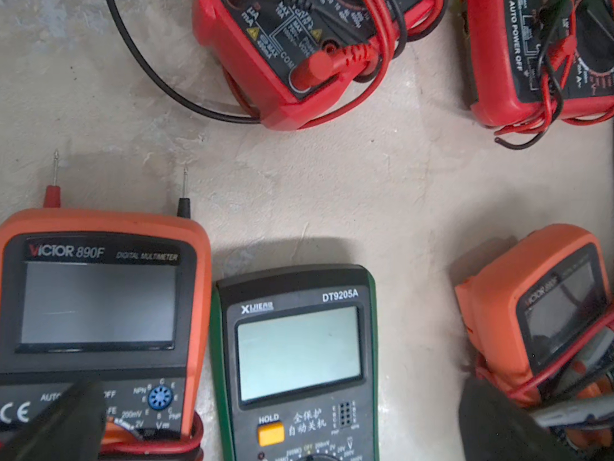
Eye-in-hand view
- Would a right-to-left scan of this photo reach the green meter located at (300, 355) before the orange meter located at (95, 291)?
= yes
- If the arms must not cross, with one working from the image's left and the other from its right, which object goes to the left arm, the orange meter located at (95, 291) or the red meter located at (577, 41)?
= the orange meter
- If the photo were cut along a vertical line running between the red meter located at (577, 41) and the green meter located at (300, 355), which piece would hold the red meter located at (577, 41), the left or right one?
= right
